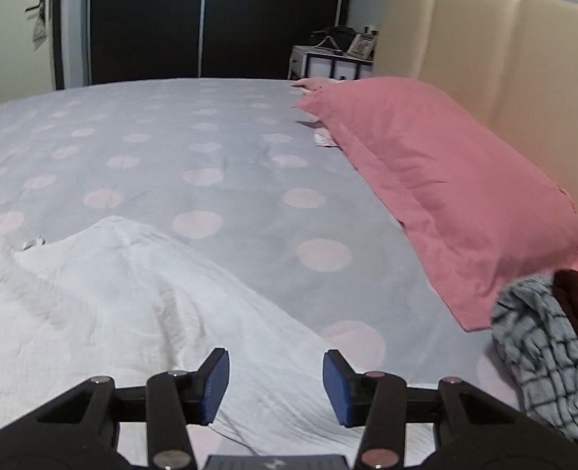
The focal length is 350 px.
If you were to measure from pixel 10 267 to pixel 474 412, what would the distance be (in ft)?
1.609

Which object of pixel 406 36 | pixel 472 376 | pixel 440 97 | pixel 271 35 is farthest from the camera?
pixel 271 35

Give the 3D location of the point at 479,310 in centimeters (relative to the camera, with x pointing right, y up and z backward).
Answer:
(23.3, -8.7, -38.1)

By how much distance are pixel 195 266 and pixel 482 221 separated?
0.392 metres

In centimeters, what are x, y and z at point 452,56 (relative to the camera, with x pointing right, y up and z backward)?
(50.8, 57.0, -92.5)

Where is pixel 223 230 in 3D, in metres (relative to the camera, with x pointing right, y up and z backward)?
(-0.086, 0.006, -0.463)

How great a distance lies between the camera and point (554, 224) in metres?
0.450

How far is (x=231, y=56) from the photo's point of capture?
2109mm

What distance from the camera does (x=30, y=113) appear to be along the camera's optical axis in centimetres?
96.3

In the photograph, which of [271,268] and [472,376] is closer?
[472,376]

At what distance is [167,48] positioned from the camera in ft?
6.588

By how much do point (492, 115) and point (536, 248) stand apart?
1.712 feet

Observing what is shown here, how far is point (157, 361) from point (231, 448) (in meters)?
0.105

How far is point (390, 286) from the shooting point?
0.409m

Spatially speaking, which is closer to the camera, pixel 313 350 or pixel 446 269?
pixel 313 350

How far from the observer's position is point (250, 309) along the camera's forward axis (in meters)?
0.352

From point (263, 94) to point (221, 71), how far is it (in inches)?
47.43

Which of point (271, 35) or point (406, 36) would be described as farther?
point (271, 35)

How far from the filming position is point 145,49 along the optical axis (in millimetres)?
1979

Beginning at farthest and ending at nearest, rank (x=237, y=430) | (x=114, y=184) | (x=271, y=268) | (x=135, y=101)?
(x=135, y=101) → (x=114, y=184) → (x=271, y=268) → (x=237, y=430)

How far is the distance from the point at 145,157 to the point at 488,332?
0.648 m

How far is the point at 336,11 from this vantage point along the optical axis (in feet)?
6.687

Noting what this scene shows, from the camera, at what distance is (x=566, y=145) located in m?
0.564
